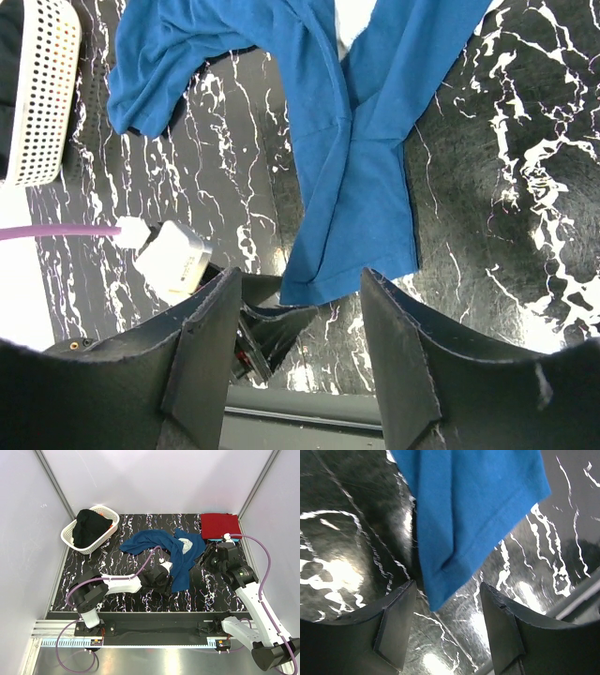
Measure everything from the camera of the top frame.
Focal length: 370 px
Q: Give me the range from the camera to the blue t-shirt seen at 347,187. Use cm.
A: The blue t-shirt seen at 347,187 sits about 36.4 centimetres away.
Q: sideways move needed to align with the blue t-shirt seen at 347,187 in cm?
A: From here, 4.6 centimetres to the right.
